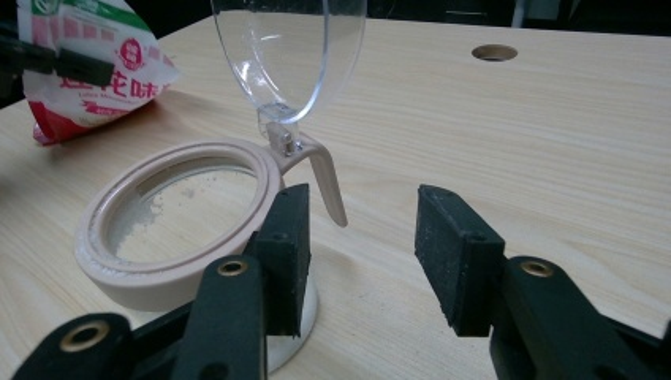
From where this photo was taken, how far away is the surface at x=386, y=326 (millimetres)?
Close to 180 mm.
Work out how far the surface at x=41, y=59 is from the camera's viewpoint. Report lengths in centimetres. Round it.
It's about 27 cm away.
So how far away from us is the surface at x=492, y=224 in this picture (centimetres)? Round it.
The camera is 22 cm from the surface at x=492, y=224.
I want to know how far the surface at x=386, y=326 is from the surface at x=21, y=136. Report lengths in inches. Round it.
About 19 in.
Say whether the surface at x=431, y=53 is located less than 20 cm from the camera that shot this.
no
